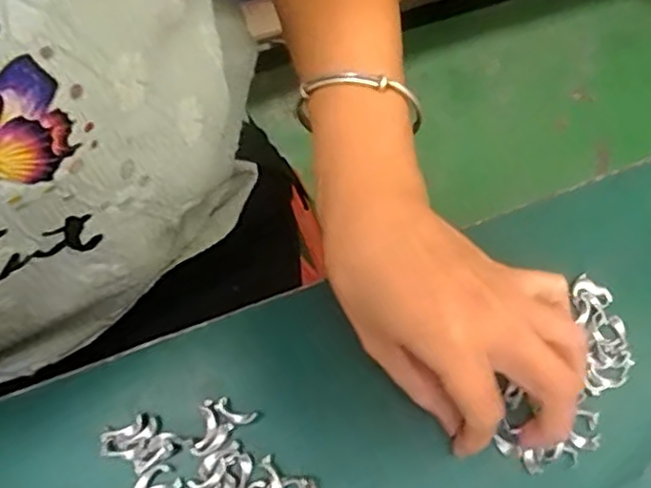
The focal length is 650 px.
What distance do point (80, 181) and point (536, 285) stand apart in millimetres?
184

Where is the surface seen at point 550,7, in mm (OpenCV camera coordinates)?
(430, -454, 1167)

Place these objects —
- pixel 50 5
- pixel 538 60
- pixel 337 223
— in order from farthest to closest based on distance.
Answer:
pixel 538 60 > pixel 337 223 > pixel 50 5

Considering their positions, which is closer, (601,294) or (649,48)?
(601,294)

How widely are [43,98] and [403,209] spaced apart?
13.8cm

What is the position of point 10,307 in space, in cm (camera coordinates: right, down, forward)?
(-13.8, 2.8, 32.0)

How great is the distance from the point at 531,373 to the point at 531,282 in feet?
0.139

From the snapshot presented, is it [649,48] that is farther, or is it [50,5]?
[649,48]

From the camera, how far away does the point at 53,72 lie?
207 mm

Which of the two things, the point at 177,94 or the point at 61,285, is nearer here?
the point at 177,94

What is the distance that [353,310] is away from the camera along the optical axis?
10.90 inches

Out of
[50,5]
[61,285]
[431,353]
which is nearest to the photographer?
[50,5]

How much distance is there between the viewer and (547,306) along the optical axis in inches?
10.36

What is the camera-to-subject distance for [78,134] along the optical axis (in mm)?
227

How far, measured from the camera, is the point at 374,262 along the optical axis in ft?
0.874

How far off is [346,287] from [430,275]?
3.7cm

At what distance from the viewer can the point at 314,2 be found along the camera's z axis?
0.324 metres

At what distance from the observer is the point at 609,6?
115.8 centimetres

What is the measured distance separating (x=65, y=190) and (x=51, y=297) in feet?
0.342

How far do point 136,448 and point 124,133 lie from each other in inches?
5.73

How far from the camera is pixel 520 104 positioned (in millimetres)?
1114

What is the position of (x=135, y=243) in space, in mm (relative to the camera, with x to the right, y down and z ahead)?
(-84, -1, 315)

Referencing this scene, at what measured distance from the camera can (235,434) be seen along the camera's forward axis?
1.015 feet
